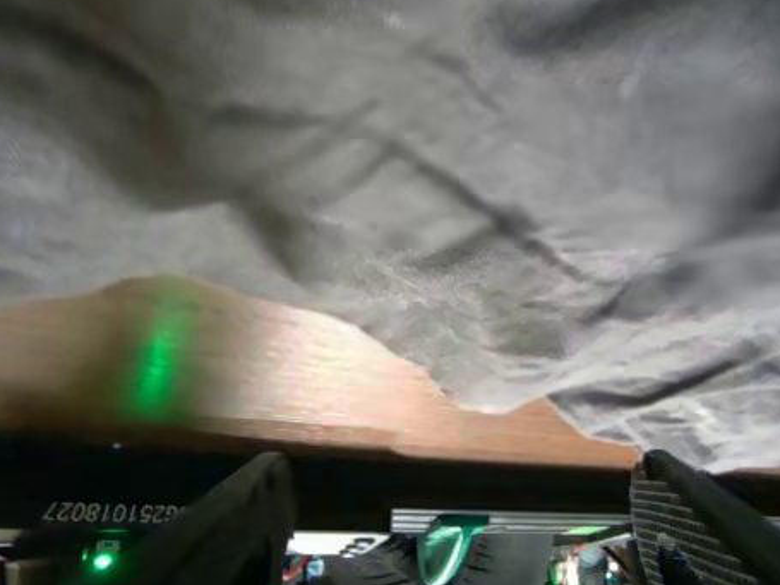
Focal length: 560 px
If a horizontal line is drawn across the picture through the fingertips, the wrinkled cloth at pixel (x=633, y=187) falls above it.
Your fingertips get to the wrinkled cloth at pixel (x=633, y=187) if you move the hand 0.030m right, 0.045m up and 0.022m forward.
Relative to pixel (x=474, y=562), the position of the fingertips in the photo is higher.
